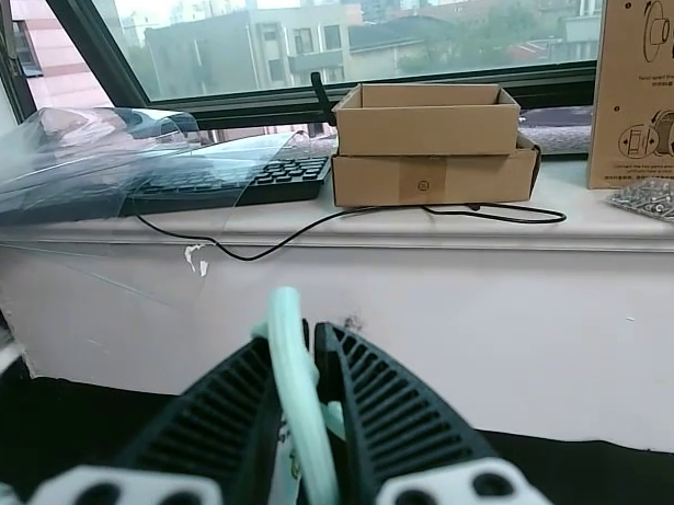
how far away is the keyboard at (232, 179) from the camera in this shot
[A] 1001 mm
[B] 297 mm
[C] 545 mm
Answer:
[C] 545 mm
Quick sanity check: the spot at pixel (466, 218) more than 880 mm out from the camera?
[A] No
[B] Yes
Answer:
[A] No
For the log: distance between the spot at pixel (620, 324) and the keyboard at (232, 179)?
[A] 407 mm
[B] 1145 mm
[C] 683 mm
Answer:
[A] 407 mm
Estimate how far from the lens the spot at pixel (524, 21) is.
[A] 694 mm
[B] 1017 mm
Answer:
[A] 694 mm
